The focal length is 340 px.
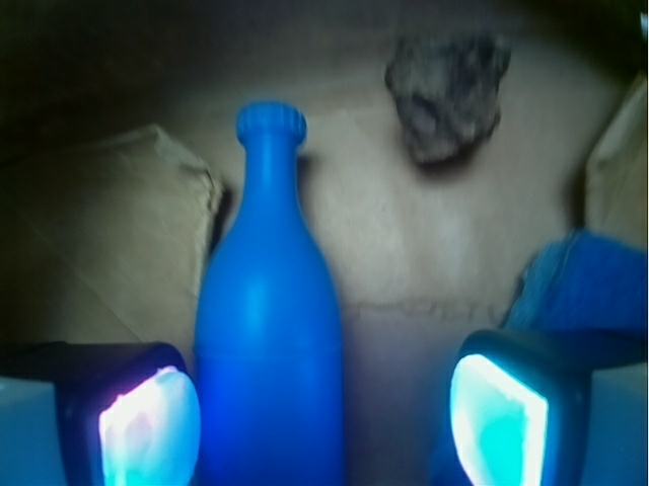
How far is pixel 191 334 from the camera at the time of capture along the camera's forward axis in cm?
9.5

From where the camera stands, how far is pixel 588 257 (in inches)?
2.67

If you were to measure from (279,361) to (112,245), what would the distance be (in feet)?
0.23

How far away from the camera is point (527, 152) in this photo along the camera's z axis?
94 millimetres

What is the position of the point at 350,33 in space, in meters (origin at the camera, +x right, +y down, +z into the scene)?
(0.013, -0.064, 0.098)

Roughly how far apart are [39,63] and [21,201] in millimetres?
47

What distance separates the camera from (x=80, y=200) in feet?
0.34

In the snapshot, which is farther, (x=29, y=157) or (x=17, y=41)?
(x=29, y=157)

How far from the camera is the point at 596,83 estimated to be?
93mm

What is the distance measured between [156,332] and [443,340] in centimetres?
8.2

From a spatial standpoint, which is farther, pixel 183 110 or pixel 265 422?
pixel 183 110

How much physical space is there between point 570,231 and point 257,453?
9.9 centimetres

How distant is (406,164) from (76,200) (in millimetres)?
104

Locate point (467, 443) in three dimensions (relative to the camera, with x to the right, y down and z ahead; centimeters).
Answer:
(3.4, 4.2, 6.9)

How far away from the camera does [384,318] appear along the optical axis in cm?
9.3

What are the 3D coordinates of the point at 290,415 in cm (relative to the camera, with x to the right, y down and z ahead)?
(-0.3, 3.2, 6.3)

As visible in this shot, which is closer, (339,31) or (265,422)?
(265,422)

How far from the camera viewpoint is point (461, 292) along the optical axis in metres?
0.09

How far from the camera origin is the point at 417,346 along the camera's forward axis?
3.58 inches

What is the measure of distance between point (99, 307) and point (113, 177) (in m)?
0.04

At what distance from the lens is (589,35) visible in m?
0.09
